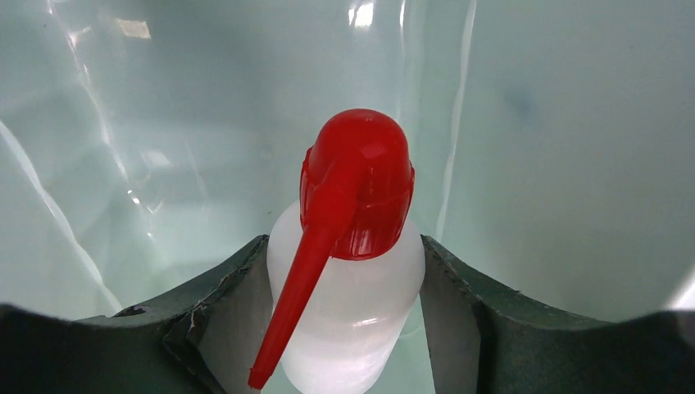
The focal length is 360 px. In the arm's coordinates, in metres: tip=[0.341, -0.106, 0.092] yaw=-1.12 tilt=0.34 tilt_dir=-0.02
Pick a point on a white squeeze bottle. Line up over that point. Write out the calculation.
White squeeze bottle: pixel (346, 252)
Where the gripper would land: (348, 244)
Gap right in the picture ≈ -0.006 m
Gap up in the picture ≈ 0.025 m, ignoring height (the point only appears below the landing spot because of the viewpoint)
Picture right, in the arm's axes = (cos(yaw), sin(yaw)) = (cos(-1.12), sin(-1.12)) = (0.436, -0.900)
Picture up, in the arm's axes = (-sin(yaw), cos(yaw)) = (0.900, 0.436)
Move = gap right × picture right + gap up × picture up = -0.006 × (0.436, -0.900) + 0.025 × (0.900, 0.436) = (0.020, 0.016) m
Target = tip + move = (0.341, -0.106) + (0.020, 0.016) = (0.361, -0.090) m
Length of the move = √(0.020² + 0.016²) = 0.026 m
Lined up to begin with (within 0.02 m)? 0.026 ≥ 0.02, so no
